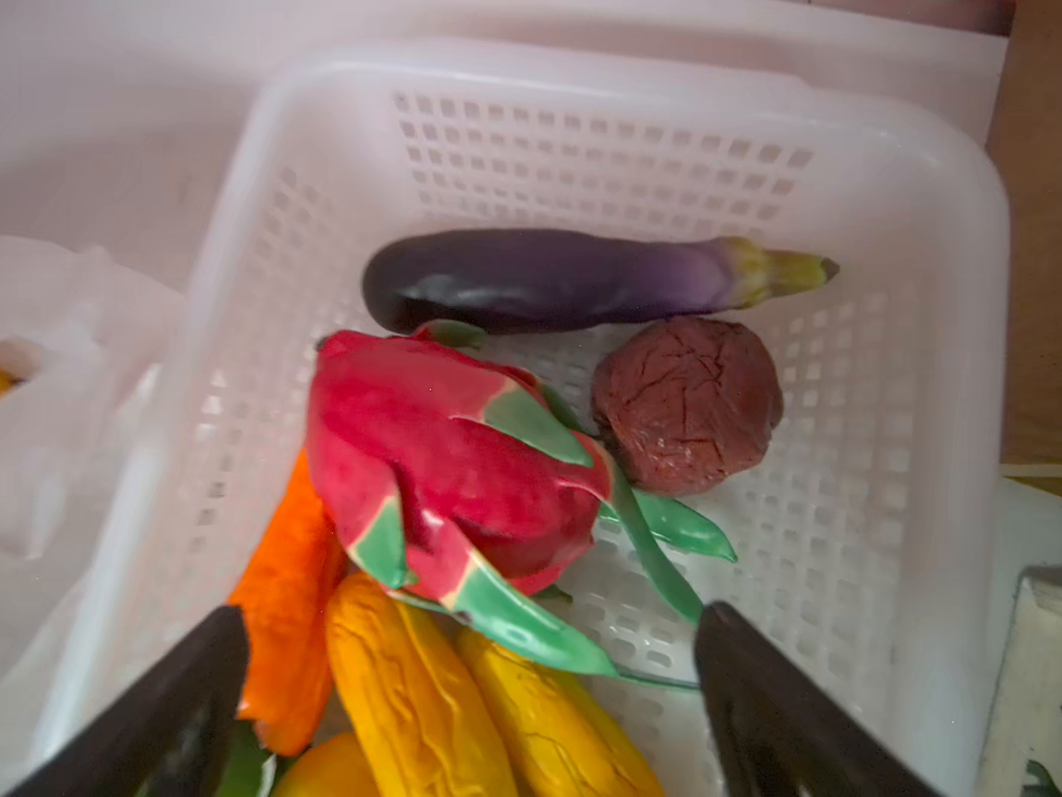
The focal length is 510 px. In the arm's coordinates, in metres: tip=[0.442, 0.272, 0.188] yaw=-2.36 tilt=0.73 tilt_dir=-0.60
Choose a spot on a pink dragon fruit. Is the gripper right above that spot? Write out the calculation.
Pink dragon fruit: at (459, 463)
Where the gripper would land: (508, 563)
Error right in the picture ~ -0.016 m
Error up in the picture ~ 0.031 m
Picture right, in the arm's axes = (cos(yaw), sin(yaw)) = (cos(-2.36), sin(-2.36)) = (-0.710, -0.704)
Picture up, in the arm's axes = (-sin(yaw), cos(yaw)) = (0.704, -0.710)
Move = error right * picture right + error up * picture up = -0.016 * (-0.710, -0.704) + 0.031 * (0.704, -0.710) = (0.033, -0.011) m
Goal = tip + move = (0.442, 0.272) + (0.033, -0.011) = (0.475, 0.261) m
Length of the move = sqrt(0.033**2 + (-0.011)**2) = 0.035 m
Lined up (within 0.02 m)? 0.035 >= 0.02, so no
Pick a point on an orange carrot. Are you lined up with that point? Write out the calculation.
Orange carrot: at (285, 597)
Where the gripper would land: (508, 563)
Error right in the picture ~ -0.090 m
Error up in the picture ~ -0.016 m
Picture right, in the arm's axes = (cos(yaw), sin(yaw)) = (cos(-2.36), sin(-2.36)) = (-0.710, -0.704)
Picture up, in the arm's axes = (-sin(yaw), cos(yaw)) = (0.704, -0.710)
Move = error right * picture right + error up * picture up = -0.090 * (-0.710, -0.704) + (-0.016) * (0.704, -0.710) = (0.053, 0.075) m
Goal = tip + move = (0.442, 0.272) + (0.053, 0.075) = (0.495, 0.347) m
Length of the move = sqrt(0.053**2 + 0.075**2) = 0.092 m
Lined up (within 0.02 m)? 0.092 >= 0.02, so no
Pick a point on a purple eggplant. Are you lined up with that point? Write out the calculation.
Purple eggplant: at (560, 280)
Where the gripper would land: (508, 563)
Error right in the picture ~ 0.023 m
Error up in the picture ~ 0.108 m
Picture right, in the arm's axes = (cos(yaw), sin(yaw)) = (cos(-2.36), sin(-2.36)) = (-0.710, -0.704)
Picture up, in the arm's axes = (-sin(yaw), cos(yaw)) = (0.704, -0.710)
Move = error right * picture right + error up * picture up = 0.023 * (-0.710, -0.704) + 0.108 * (0.704, -0.710) = (0.060, -0.093) m
Goal = tip + move = (0.442, 0.272) + (0.060, -0.093) = (0.502, 0.179) m
Length of the move = sqrt(0.060**2 + (-0.093)**2) = 0.111 m
Lined up (within 0.02 m)? 0.111 >= 0.02, so no
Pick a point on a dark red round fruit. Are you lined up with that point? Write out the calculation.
Dark red round fruit: at (686, 401)
Where the gripper would land: (508, 563)
Error right in the picture ~ 0.068 m
Error up in the picture ~ 0.053 m
Picture right, in the arm's axes = (cos(yaw), sin(yaw)) = (cos(-2.36), sin(-2.36)) = (-0.710, -0.704)
Picture up, in the arm's axes = (-sin(yaw), cos(yaw)) = (0.704, -0.710)
Move = error right * picture right + error up * picture up = 0.068 * (-0.710, -0.704) + 0.053 * (0.704, -0.710) = (-0.011, -0.086) m
Goal = tip + move = (0.442, 0.272) + (-0.011, -0.086) = (0.431, 0.186) m
Length of the move = sqrt((-0.011)**2 + (-0.086)**2) = 0.087 m
Lined up (within 0.02 m)? 0.087 >= 0.02, so no
